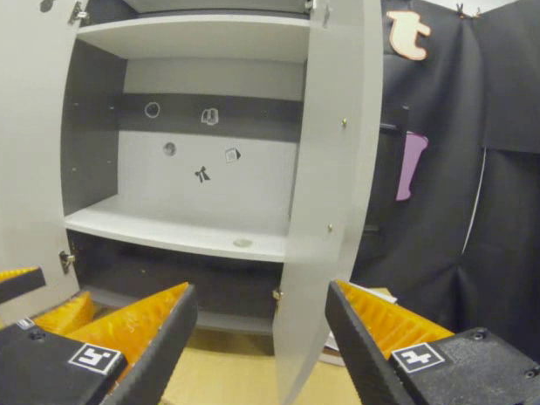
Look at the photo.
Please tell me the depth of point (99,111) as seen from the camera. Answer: The camera is 55.5 cm from point (99,111).
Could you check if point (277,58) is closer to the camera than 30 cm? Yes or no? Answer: no
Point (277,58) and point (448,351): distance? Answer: It's about 69.8 cm.
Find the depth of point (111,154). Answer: The depth is 65.6 cm.
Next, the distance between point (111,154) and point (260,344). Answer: ~69.9 cm
